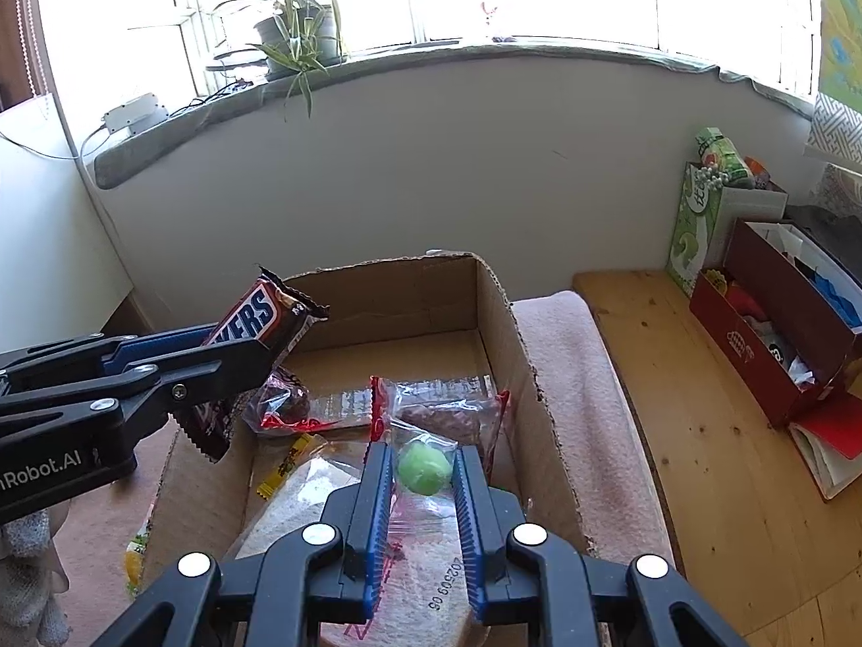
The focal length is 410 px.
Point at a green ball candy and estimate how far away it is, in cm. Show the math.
Location: (424, 472)
Edges: (413, 492), (433, 447)
Size in the image = sqrt((433 - 413)**2 + (492 - 447)**2) = 49 px
Physical size ~ 1.4 cm
Depth = focal length * physical size / size in the image = 410 * 1.4 / 49 = 11.7 cm
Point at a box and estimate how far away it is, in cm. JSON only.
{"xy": [706, 216], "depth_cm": 55.3}
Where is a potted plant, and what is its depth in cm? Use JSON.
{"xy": [300, 37], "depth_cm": 38.1}
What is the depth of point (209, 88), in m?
1.040
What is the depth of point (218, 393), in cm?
12.4
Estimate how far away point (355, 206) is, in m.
0.666
